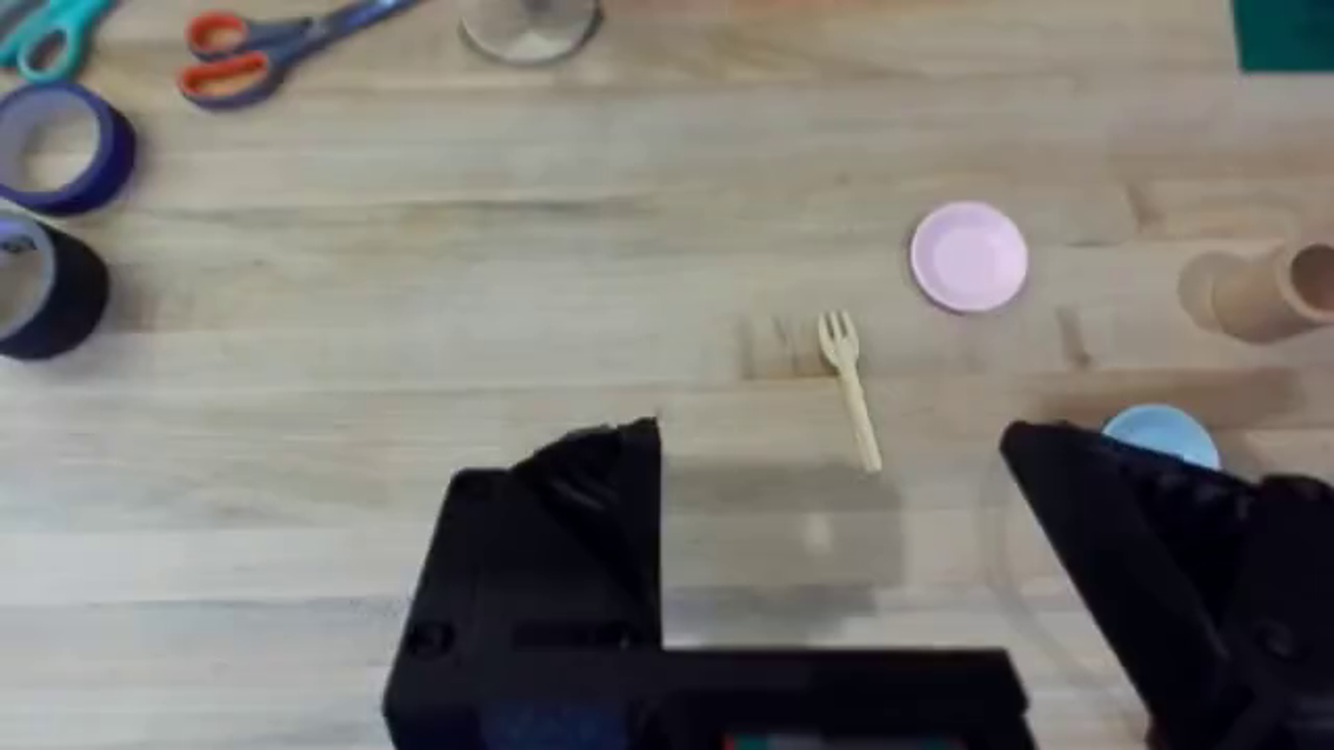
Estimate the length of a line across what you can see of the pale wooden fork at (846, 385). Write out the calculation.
Real size ~ 11.0 cm
Opposite edges: (832, 311), (863, 470)
Size in the image = sqrt((863 - 832)**2 + (470 - 311)**2) = 162 px
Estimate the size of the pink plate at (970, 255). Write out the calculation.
Real size ~ 8.1 cm
Opposite edges: (909, 256), (1028, 256)
Size in the image = 1028 - 909 = 119 px
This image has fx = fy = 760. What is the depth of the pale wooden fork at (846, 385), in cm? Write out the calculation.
Distance from the camera = focal length * real size / size in the image = 760 * 11.0 / 162 = 51.6 cm
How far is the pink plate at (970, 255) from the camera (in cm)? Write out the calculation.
Distance from the camera = focal length * real size / size in the image = 760 * 8.1 / 119 = 51.7 cm
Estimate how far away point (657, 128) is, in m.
0.552
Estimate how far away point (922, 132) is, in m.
0.549
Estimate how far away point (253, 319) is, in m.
0.526
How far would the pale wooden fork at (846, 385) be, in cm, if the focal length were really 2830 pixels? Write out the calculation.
Distance from the camera = focal length * real size / size in the image = 2830 * 11.0 / 162 = 192.2 cm
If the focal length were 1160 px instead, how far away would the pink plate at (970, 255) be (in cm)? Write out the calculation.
Distance from the camera = focal length * real size / size in the image = 1160 * 8.1 / 119 = 79.0 cm
